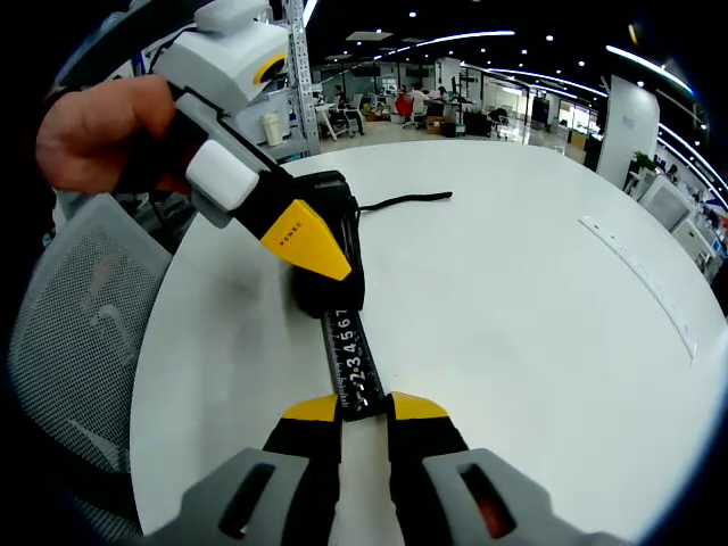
In this picture, how far from the camera is the surface at <503, 96>?
A) 160.1 centimetres
B) 349.5 centimetres
Answer:
B) 349.5 centimetres
In this picture, how far from the camera is the surface at <220, 131>?
A) 8.4 centimetres
B) 4.4 centimetres
C) 15.9 centimetres
Answer:
A) 8.4 centimetres
In this picture, how far from the camera is the surface at <246, 411>?
A) 17.3 centimetres
B) 11.9 centimetres
Answer:
B) 11.9 centimetres
